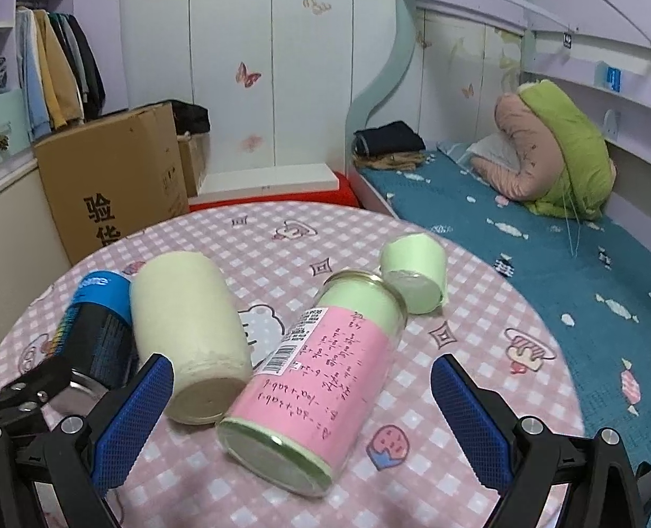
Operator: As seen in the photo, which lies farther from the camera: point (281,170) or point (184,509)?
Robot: point (281,170)
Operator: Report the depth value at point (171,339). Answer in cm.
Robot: 16.8 centimeters
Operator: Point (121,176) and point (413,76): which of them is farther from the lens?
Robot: point (413,76)
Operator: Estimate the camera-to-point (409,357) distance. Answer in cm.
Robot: 24.4 centimeters
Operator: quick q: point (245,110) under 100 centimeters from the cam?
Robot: no
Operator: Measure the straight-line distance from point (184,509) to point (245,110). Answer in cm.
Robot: 164.8 centimeters
